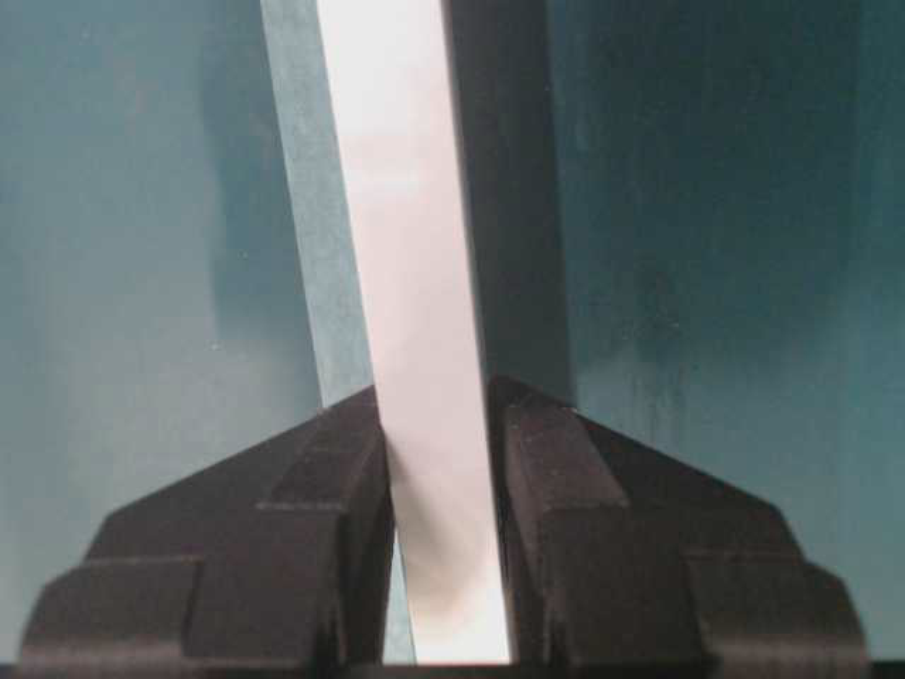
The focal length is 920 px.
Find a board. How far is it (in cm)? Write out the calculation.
Location: (403, 212)
Endpoints: (368, 335), (474, 323)
Size in the image = sqrt((474 - 368)^2 + (335 - 323)^2) = 107 px
True size ≈ 1.4 cm
Depth = focal length * true size / size in the image = 920 * 1.4 / 107 = 12.0 cm
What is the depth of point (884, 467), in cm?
17.0
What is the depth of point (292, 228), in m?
0.156
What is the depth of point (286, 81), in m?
0.146
